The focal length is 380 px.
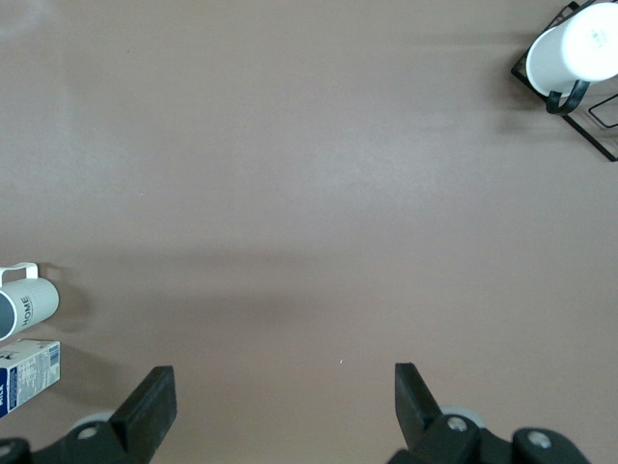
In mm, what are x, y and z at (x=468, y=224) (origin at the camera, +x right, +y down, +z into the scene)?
(258, -14, 612)

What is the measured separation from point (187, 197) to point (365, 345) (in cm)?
38.9

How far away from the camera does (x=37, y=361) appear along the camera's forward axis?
1.951 ft

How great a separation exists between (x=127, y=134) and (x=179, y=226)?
0.174 metres

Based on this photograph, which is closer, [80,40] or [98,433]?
[98,433]

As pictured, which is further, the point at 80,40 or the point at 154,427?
the point at 80,40

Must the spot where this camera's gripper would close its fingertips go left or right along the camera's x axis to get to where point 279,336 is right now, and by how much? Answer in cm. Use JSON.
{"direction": "left", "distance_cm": 4.3}

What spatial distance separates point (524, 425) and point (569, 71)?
563 mm

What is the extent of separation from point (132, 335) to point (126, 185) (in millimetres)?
260

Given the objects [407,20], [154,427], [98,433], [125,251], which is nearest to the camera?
[98,433]

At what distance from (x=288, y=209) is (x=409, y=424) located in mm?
508

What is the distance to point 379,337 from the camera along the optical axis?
0.632 m

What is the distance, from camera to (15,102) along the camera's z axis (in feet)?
2.026

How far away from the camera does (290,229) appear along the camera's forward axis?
0.621m

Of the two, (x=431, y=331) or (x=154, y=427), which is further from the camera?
(x=431, y=331)

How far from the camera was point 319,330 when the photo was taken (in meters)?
0.634

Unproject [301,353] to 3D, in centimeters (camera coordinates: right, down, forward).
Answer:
(-1.6, 20.4, 63.8)

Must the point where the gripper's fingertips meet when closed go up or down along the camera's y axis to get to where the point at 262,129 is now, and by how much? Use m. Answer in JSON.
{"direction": "up", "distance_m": 0.230}

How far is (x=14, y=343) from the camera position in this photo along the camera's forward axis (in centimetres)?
63.4

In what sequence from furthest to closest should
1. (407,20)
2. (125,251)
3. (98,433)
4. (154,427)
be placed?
1. (125,251)
2. (407,20)
3. (154,427)
4. (98,433)

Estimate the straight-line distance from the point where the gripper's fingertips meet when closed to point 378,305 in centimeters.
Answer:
48.4

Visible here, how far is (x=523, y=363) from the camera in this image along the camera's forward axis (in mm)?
628

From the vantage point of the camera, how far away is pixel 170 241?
2.065 feet

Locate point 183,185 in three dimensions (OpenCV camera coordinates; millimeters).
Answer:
(-212, -80, 621)

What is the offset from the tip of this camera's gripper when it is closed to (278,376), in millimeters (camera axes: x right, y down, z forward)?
(-46, 186, 479)

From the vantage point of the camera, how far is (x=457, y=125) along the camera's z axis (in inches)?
23.59

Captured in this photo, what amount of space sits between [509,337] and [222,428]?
20.40 inches
